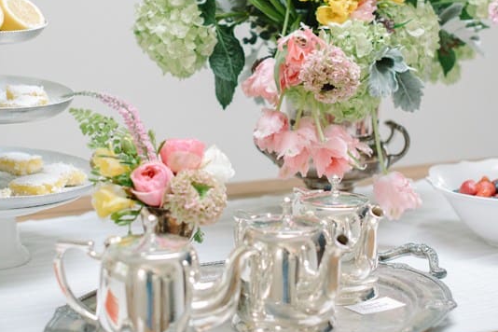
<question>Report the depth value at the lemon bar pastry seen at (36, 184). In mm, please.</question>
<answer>Around 1987 mm.</answer>
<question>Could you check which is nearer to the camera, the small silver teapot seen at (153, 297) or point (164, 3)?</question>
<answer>The small silver teapot seen at (153, 297).</answer>
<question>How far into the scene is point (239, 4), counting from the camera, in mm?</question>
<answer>Around 2241 mm.</answer>
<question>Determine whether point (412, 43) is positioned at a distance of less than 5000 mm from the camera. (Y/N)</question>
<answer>Y.</answer>
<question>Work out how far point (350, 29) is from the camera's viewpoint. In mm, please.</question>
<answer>Around 2063 mm.</answer>
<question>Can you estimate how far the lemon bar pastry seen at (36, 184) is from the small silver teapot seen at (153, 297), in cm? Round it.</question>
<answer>Around 45 cm.</answer>
